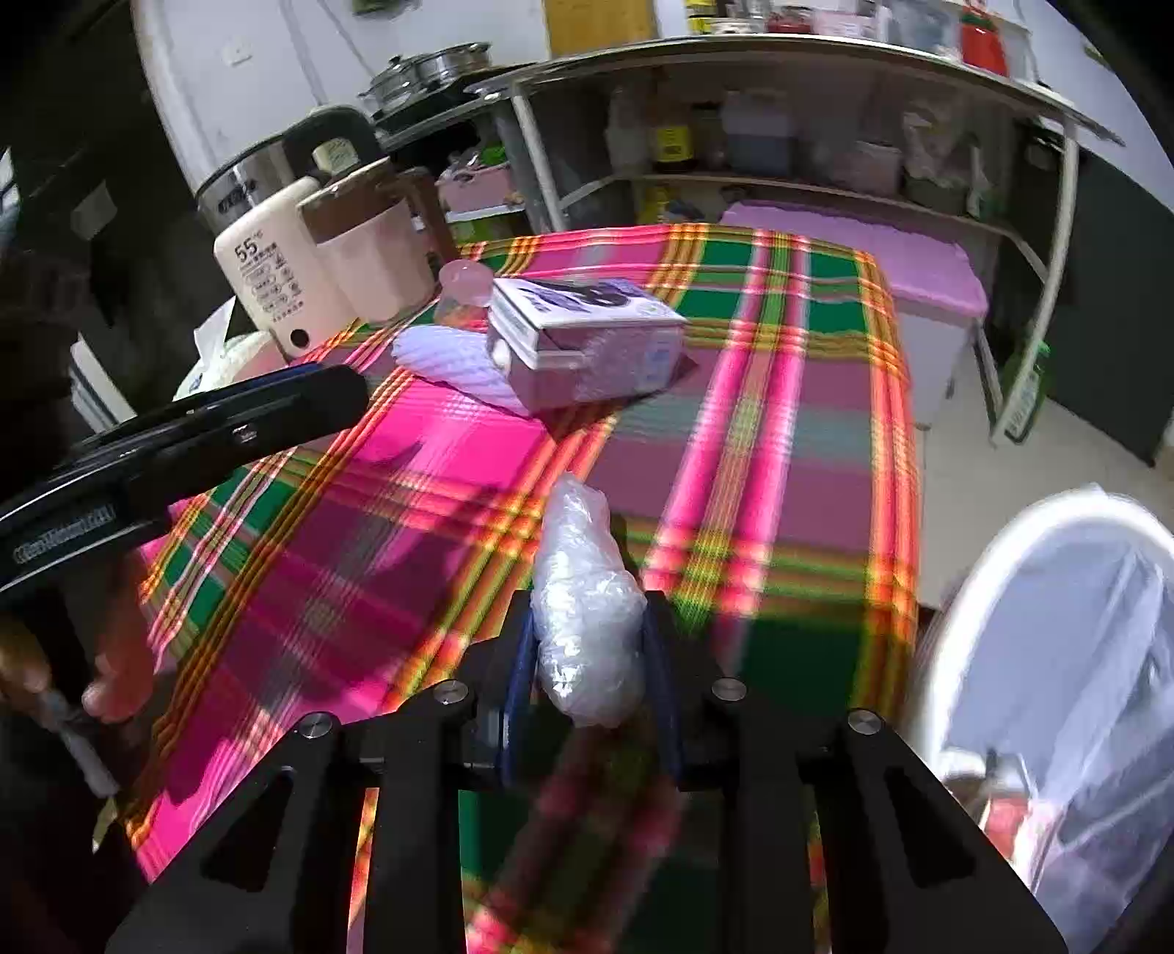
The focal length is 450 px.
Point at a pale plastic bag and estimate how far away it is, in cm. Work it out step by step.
Location: (588, 604)
Endpoints: (531, 599), (645, 602)
Size in the image = √((645 − 531)² + (602 − 599)²) = 114 px
True size ≈ 2.8 cm
Depth = focal length × true size ÷ size in the image = 450 × 2.8 ÷ 114 = 11.1 cm
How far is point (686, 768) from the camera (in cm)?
6.3
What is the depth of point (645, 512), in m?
0.162
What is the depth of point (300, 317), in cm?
33.7
